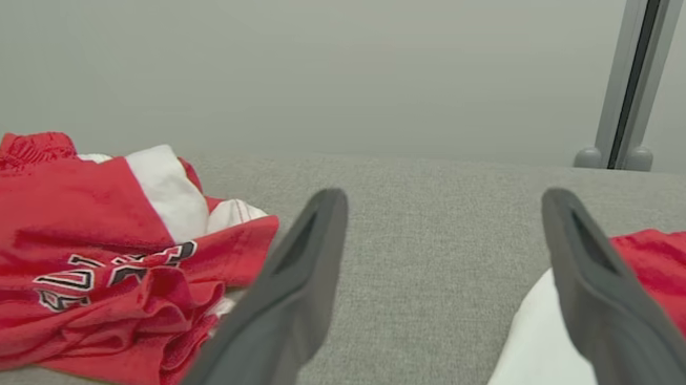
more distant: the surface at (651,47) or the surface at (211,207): The surface at (651,47).
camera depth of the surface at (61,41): 826mm.
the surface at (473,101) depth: 741mm.
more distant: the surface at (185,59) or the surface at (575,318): The surface at (185,59).
